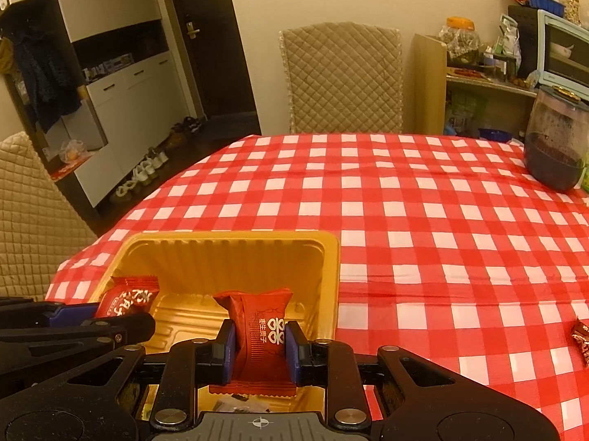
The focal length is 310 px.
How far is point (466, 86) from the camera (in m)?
0.94
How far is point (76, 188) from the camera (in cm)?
179.7
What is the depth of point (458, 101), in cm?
98.4
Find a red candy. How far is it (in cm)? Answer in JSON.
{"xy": [259, 364], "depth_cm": 12.9}
